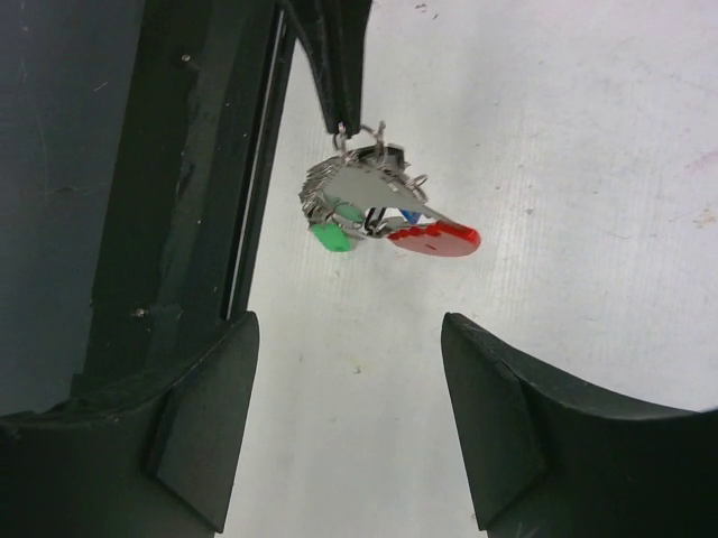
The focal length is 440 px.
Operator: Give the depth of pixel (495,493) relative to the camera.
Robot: 95 millimeters
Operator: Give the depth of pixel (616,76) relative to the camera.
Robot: 347 millimeters
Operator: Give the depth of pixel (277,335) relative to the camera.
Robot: 384 millimeters
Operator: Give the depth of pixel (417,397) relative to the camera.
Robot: 359 millimeters
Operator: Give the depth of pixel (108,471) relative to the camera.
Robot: 59 millimeters
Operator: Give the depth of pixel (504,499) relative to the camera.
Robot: 89 millimeters
